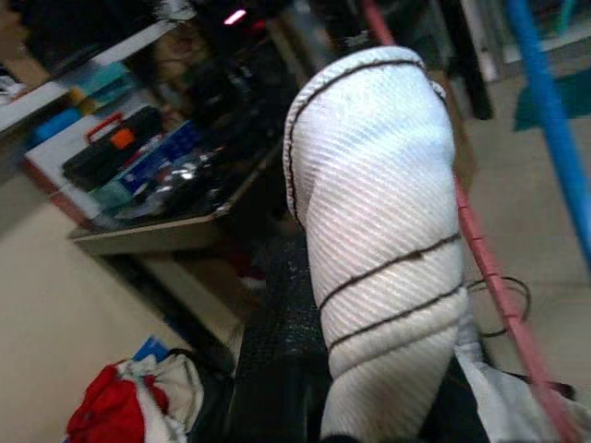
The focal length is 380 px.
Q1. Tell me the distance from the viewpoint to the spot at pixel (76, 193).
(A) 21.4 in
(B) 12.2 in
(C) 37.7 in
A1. C

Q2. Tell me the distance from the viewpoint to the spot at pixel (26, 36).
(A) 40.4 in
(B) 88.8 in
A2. A

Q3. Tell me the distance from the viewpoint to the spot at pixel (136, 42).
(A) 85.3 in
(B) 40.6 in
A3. B

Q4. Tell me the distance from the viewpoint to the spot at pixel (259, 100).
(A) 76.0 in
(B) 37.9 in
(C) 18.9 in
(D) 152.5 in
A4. B

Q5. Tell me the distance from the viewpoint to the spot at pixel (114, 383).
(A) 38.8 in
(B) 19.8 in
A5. A

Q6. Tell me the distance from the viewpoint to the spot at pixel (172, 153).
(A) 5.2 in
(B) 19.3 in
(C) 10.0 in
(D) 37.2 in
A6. D

